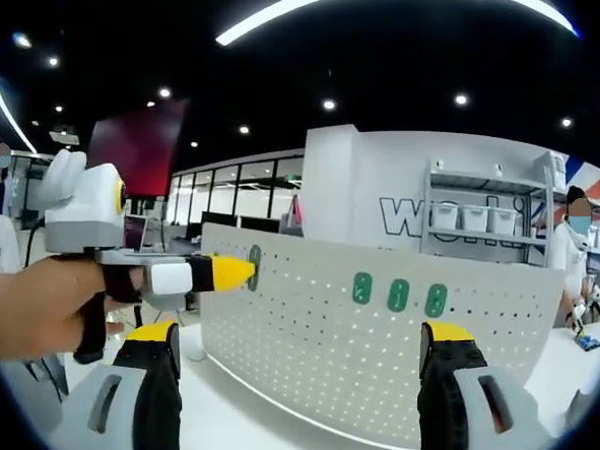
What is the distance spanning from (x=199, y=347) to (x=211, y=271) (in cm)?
53.2

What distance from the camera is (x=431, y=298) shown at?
0.730 feet

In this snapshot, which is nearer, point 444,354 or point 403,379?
point 444,354

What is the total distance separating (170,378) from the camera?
5.8cm

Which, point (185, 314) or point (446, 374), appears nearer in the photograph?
point (446, 374)

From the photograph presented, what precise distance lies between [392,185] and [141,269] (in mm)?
2792

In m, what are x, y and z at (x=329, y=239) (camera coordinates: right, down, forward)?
(0.368, 0.178, 2.671)

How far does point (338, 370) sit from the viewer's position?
281 millimetres

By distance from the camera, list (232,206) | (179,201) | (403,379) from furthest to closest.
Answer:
(179,201) > (232,206) > (403,379)

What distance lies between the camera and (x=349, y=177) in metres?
2.58

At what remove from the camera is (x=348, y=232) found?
266.2 centimetres

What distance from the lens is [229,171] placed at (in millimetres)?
4975

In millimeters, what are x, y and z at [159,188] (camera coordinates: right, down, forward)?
(-429, -113, 551)

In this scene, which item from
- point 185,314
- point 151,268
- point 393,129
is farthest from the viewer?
point 393,129

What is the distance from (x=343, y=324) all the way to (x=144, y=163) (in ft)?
2.38

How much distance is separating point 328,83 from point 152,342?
3.11 meters

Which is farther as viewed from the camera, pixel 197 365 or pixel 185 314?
pixel 185 314

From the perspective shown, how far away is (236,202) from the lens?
4.75 metres

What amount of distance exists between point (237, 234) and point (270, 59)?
105.40 inches

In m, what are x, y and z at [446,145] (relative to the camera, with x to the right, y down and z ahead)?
(1.873, -1.019, 2.152)

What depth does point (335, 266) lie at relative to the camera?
300mm

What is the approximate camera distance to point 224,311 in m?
0.43

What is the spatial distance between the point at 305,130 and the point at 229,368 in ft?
12.26
